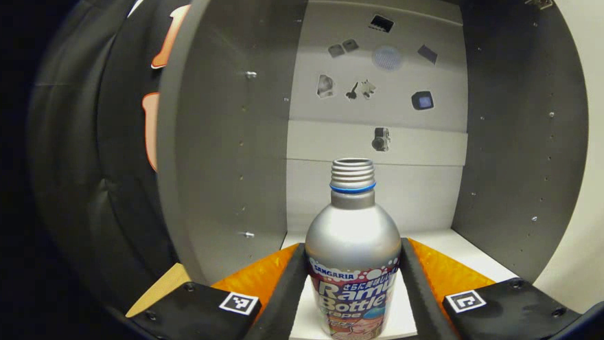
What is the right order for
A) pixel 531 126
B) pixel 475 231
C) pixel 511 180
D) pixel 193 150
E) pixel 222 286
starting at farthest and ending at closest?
pixel 475 231
pixel 511 180
pixel 531 126
pixel 193 150
pixel 222 286

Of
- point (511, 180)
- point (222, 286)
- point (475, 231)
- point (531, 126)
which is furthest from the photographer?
point (475, 231)

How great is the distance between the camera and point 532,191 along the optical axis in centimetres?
17.0

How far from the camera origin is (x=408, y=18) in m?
0.317

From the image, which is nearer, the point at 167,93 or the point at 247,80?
the point at 167,93

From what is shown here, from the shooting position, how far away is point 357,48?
1.146 ft

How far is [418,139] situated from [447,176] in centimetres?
11.1

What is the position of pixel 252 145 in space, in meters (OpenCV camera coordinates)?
(-0.054, -0.028, 0.235)

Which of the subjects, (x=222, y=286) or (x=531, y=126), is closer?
(x=222, y=286)

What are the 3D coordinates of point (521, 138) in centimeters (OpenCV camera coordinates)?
(30.7, -4.0, 19.2)

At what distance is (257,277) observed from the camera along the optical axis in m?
0.105

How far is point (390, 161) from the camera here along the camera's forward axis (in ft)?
1.232

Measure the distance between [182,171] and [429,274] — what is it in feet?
0.493

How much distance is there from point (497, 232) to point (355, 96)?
0.374 meters

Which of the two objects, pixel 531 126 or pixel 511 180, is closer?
pixel 531 126

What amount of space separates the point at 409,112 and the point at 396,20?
9.33 inches

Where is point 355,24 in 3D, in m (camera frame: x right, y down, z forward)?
(0.091, -0.329, 0.339)

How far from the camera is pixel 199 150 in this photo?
0.135 metres

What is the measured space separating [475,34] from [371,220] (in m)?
0.465

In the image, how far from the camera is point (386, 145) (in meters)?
0.370

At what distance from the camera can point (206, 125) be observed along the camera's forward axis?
13.9cm

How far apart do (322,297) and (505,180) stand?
1.058ft

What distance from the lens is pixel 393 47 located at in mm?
338
